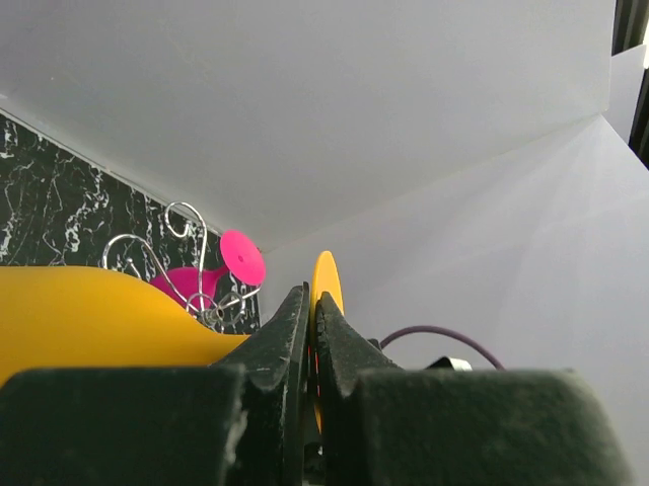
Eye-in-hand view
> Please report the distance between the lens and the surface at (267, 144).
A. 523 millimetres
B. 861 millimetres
B. 861 millimetres
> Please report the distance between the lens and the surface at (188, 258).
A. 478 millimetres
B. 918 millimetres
B. 918 millimetres
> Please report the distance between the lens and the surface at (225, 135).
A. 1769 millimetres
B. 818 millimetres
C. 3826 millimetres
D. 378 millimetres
B. 818 millimetres
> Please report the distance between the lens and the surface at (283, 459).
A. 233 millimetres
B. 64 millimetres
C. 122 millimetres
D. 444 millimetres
B. 64 millimetres
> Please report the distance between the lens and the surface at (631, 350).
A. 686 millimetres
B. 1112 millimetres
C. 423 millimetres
A. 686 millimetres
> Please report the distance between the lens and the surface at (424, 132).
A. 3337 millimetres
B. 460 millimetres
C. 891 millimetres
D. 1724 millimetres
C. 891 millimetres
